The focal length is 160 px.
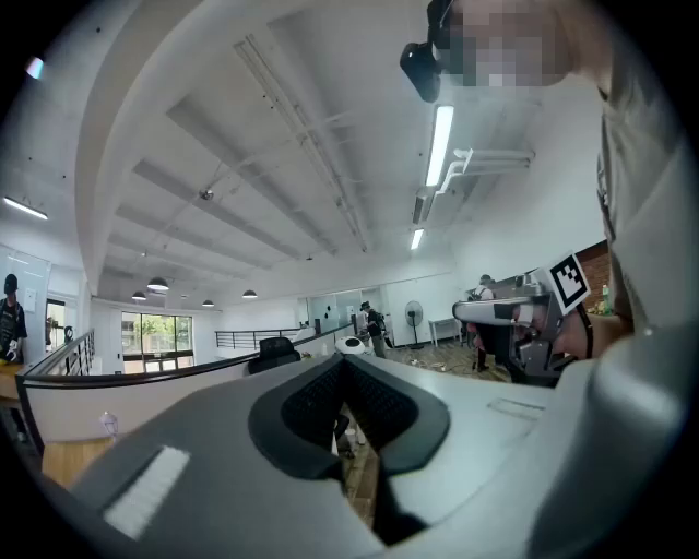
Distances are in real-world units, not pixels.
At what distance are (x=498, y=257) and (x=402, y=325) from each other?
346.5cm

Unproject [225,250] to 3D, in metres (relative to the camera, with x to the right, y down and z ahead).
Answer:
(-3.974, -0.880, 4.683)

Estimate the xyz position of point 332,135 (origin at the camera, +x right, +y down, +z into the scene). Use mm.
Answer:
(-186, -1906, 1812)

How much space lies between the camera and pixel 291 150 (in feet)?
6.732

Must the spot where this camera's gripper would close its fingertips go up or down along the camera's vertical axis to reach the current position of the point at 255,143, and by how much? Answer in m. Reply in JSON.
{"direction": "up", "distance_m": 1.992}

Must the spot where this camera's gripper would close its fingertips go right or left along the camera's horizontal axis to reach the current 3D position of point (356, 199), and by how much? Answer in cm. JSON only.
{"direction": "right", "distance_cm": 19.8}

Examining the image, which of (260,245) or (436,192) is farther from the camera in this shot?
(260,245)

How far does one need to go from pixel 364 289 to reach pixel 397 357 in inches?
106.08

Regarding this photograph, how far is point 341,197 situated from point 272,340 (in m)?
2.626

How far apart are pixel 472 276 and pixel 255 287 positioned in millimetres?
8116

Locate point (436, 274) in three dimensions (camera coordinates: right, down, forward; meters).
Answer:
(3.061, -0.091, 5.205)

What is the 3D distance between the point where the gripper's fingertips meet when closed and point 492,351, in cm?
24.7

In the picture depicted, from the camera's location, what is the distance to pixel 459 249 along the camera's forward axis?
460.3 centimetres

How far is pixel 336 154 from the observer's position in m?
2.065

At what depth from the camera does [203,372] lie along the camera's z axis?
2.573 feet

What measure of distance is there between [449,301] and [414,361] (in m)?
2.578

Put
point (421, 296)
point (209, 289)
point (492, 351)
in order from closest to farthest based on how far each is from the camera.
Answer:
point (492, 351), point (421, 296), point (209, 289)

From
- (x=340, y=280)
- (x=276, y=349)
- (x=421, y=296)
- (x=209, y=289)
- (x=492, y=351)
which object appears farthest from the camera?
(x=209, y=289)

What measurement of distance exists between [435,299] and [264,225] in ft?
18.570

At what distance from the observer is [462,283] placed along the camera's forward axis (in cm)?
469.9

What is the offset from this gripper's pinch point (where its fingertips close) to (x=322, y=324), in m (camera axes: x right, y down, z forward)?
(-0.921, 1.785, 6.062)

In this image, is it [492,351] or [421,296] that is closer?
[492,351]

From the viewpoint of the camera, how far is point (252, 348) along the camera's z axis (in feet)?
19.722

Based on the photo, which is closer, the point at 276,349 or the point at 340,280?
the point at 276,349

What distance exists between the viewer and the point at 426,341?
487.0 cm

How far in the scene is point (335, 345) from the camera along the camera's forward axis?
205.8 centimetres

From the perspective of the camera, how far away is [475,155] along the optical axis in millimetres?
1640
